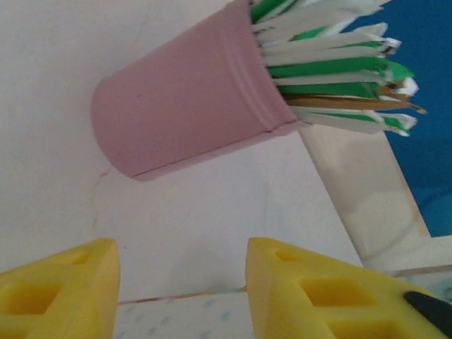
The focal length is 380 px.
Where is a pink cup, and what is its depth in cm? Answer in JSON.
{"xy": [181, 113], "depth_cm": 26.3}
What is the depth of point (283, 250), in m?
0.083
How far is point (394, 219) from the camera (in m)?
0.691
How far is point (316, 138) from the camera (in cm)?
71.4
